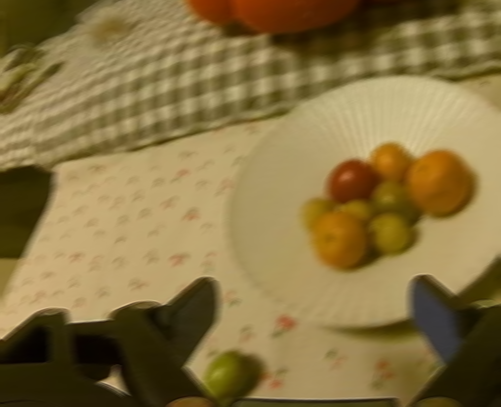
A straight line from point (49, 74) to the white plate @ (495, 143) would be 85.6 cm long.
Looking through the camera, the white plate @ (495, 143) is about 24.2 cm away.
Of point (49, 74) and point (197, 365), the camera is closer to point (197, 365).
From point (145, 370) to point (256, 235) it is 22.7 cm.
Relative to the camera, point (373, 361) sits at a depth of 23.3 cm.
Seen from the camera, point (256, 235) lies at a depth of 29.7 cm.
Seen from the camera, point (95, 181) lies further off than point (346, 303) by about 28.3 cm.
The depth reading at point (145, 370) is 7.2 cm.
